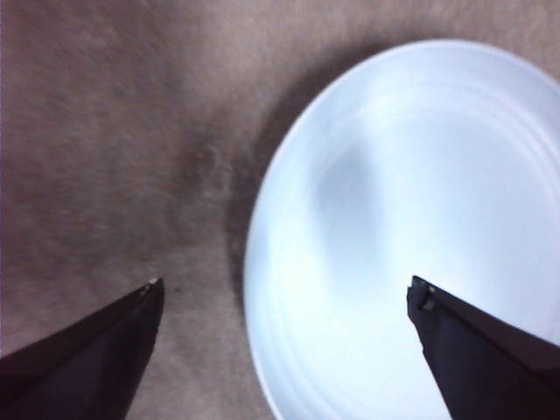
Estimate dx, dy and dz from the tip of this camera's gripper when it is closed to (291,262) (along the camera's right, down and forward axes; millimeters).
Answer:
(2, -5, 34)

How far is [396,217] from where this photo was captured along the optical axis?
7.25 inches

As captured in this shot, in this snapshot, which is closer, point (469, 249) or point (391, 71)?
point (391, 71)

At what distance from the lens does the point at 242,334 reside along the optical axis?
0.547 ft

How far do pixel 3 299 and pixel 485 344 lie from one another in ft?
0.510

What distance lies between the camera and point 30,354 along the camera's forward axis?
0.084m

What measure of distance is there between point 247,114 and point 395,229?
85 millimetres

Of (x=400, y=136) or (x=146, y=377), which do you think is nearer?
(x=146, y=377)

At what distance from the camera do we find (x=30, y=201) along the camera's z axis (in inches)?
5.77

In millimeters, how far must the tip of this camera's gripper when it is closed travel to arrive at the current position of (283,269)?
30

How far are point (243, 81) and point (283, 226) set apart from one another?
6.5cm

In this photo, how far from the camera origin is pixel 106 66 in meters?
0.157

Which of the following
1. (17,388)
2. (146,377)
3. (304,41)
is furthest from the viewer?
(304,41)

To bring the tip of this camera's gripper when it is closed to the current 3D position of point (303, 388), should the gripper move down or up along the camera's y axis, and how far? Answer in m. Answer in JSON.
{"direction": "down", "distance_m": 0.043}

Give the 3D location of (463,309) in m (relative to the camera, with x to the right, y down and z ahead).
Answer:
(0.047, 0.026, 0.106)

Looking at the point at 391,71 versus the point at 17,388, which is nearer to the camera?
the point at 17,388

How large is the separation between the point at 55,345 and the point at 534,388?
0.100 meters

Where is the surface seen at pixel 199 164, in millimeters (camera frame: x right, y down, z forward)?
(-36, -19, 165)

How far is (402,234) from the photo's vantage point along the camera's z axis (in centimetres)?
18.5

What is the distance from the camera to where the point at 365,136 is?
0.588ft

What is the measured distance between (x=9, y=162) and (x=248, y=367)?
0.121m

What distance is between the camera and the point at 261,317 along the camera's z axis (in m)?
0.149

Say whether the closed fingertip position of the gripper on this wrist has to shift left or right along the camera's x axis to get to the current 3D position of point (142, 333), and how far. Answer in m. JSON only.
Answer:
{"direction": "left", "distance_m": 0.040}

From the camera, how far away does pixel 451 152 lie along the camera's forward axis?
0.633ft

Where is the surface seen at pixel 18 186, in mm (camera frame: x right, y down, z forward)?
(-98, -9, 146)

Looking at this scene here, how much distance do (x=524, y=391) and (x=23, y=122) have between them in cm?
17.4

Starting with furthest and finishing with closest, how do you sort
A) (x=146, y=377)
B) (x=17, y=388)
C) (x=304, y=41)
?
(x=304, y=41) → (x=146, y=377) → (x=17, y=388)
